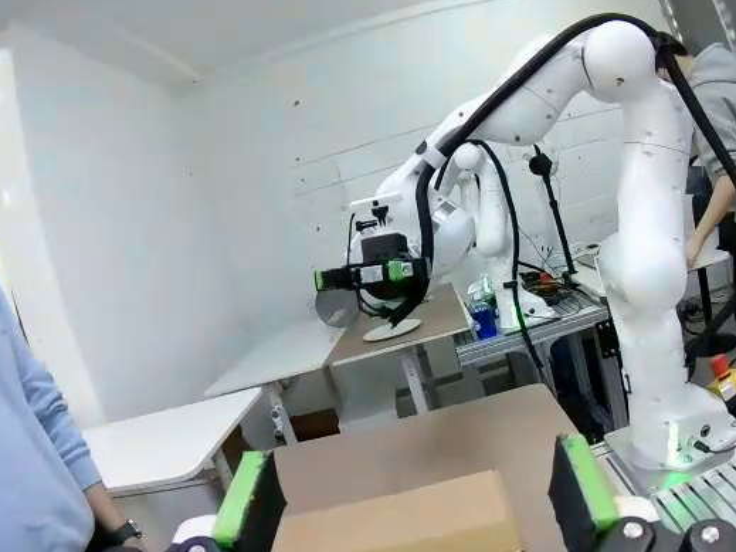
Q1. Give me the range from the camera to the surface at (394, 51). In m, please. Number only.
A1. 3.00

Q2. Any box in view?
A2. Yes

